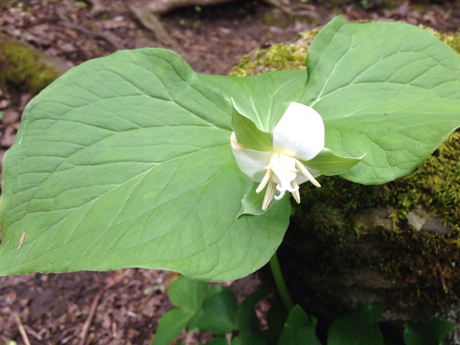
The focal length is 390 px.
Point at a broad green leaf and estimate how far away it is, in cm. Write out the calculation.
Position in the image: (261, 94)
Edge pixels: (199, 77), (297, 96)
Size in the image = sqrt((297 - 199)^2 + (96 - 77)^2) = 100 px
Real size: about 5.5 cm
Depth = focal length * real size / size in the image = 390 * 5.5 / 100 = 21.4 cm
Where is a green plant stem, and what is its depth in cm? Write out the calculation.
Position in the image: (280, 282)
Edge pixels: (272, 256), (290, 311)
Size in the image = sqrt((290 - 272)^2 + (311 - 256)^2) = 58 px
Real size: about 3.3 cm
Depth = focal length * real size / size in the image = 390 * 3.3 / 58 = 22.2 cm
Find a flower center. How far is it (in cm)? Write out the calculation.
Position in the image: (283, 178)
Edge pixels: (262, 204), (301, 162)
Size in the image = sqrt((301 - 262)^2 + (204 - 162)^2) = 57 px
Real size: about 2.0 cm
Depth = focal length * real size / size in the image = 390 * 2.0 / 57 = 13.7 cm
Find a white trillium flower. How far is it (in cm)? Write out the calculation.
Position in the image: (285, 154)
Edge pixels: (255, 191), (317, 112)
Size in the image = sqrt((317 - 255)^2 + (191 - 112)^2) = 100 px
Real size: about 3.5 cm
Depth = focal length * real size / size in the image = 390 * 3.5 / 100 = 13.7 cm
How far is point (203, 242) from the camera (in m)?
0.154
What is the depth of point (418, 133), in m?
0.155
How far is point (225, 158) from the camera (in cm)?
17.3
